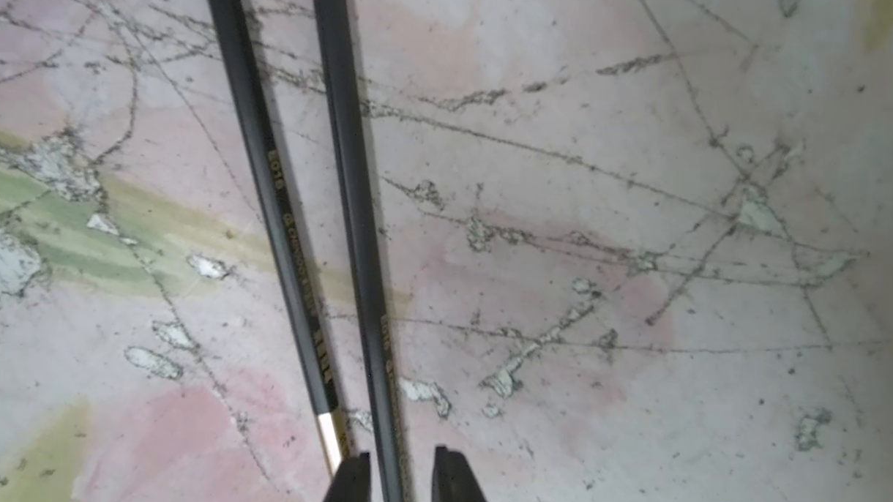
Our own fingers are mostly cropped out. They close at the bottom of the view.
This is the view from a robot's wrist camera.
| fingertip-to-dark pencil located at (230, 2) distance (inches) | 4.0 |
